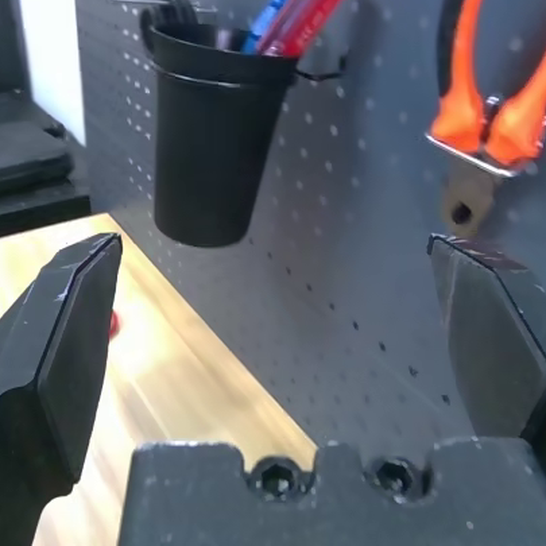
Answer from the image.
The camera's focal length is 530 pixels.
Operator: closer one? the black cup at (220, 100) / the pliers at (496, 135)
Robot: the pliers
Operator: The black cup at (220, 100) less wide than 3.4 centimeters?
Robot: No
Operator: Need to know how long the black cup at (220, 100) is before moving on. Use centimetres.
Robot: It comes to about 13.6 centimeters.
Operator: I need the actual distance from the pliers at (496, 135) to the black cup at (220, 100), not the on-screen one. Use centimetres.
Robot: I'd say 13.1 centimeters.
